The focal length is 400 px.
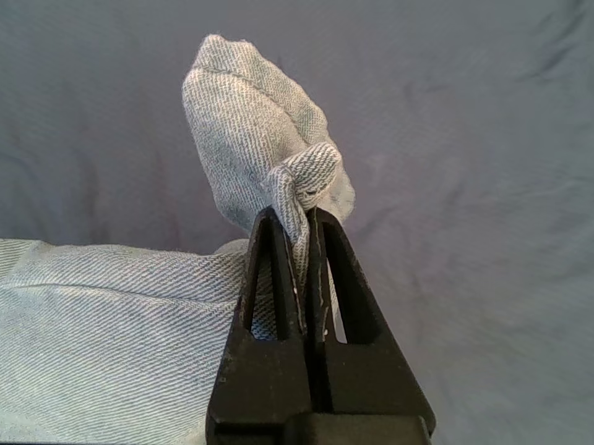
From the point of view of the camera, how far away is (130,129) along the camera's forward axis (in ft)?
1.198

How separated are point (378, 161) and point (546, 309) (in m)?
0.210

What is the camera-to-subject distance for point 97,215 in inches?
13.48

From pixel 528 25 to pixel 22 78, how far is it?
531mm

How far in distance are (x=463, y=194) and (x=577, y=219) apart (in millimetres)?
115

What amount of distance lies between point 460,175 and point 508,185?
5.0 centimetres

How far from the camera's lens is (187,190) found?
0.360 metres

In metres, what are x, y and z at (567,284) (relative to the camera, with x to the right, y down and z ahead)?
(0.256, 0.059, 0.401)

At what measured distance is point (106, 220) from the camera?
1.124ft

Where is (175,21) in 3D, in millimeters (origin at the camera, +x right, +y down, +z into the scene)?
(-126, -209, 400)

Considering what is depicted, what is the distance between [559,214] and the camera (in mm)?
411

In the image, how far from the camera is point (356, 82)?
1.353 feet

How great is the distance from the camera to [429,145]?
1.335 feet

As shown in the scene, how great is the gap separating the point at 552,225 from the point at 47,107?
0.500m

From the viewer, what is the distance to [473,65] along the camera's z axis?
0.435 metres

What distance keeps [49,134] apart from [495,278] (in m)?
0.440

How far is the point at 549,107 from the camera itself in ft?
1.416

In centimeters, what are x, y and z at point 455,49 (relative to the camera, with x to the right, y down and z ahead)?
(16.7, -18.4, 43.7)
